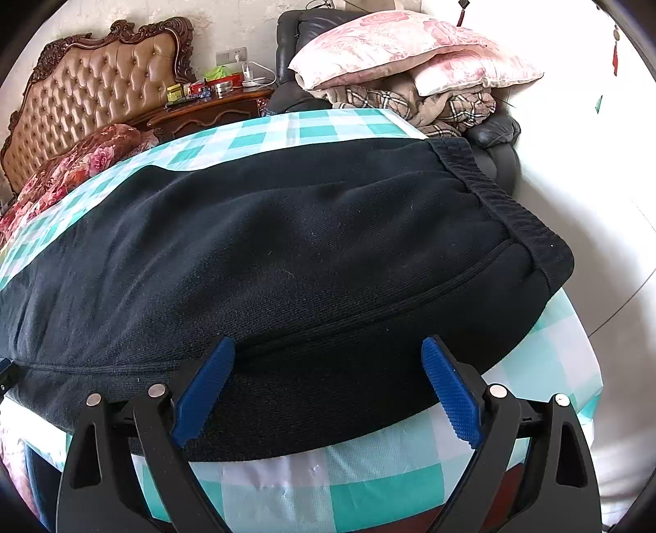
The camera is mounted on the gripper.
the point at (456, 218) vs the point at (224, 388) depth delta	4.9 cm.
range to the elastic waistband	15.4 cm.
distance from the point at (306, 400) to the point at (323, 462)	3.5 cm.
